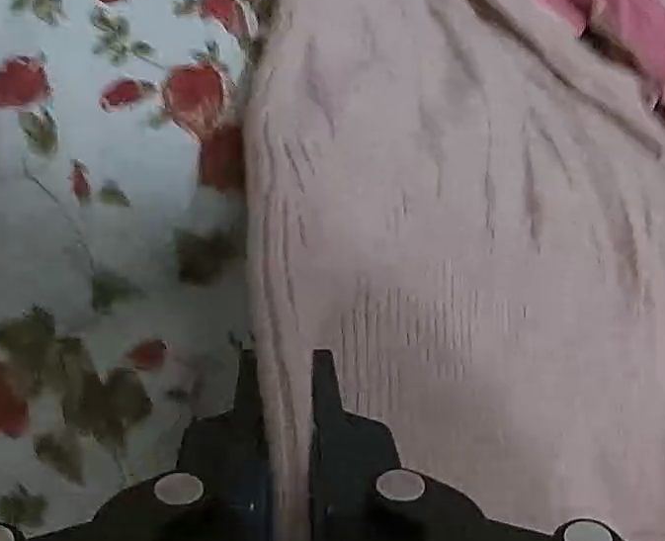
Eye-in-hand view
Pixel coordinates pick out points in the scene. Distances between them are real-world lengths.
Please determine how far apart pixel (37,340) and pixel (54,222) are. I get 2.5 centimeters.
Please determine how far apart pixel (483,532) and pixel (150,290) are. I get 8.6 centimeters.
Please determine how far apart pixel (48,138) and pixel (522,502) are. I get 14.8 centimeters.
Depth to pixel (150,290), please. Pixel (150,290) sits about 12.7 centimeters away.
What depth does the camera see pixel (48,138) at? Its depth is about 11.7 centimeters.
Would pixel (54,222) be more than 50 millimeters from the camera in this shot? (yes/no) Yes
